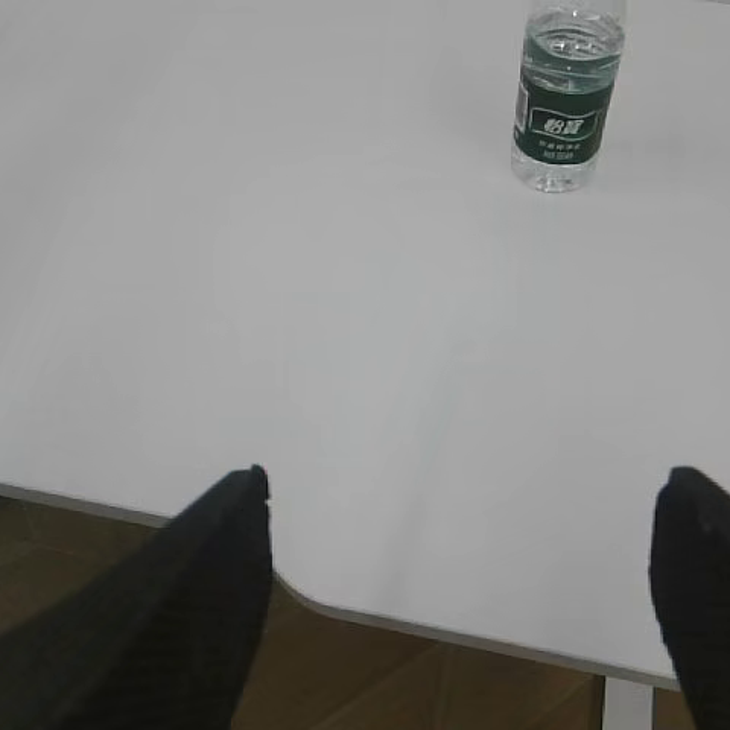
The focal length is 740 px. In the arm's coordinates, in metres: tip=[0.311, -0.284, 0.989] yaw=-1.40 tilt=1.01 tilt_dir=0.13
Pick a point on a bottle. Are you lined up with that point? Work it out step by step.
Bottle: at (575, 37)
Where the gripper would land, going straight down: (420, 699)
Offset right in the picture ≈ 0.084 m
Offset up in the picture ≈ 0.333 m
Picture right, in the arm's axes = (cos(yaw), sin(yaw)) = (cos(-1.40), sin(-1.40)) = (0.170, -0.985)
Picture up, in the arm's axes = (-sin(yaw), cos(yaw)) = (0.985, 0.170)
Move = offset right × picture right + offset up × picture up = 0.084 × (0.170, -0.985) + 0.333 × (0.985, 0.170) = (0.342, -0.026) m
Goal = tip + move = (0.311, -0.284) + (0.342, -0.026) = (0.653, -0.310) m
Length of the move = √(0.342² + (-0.026)²) = 0.343 m
Lined up (within 0.02 m)? 0.343 ≥ 0.02, so no
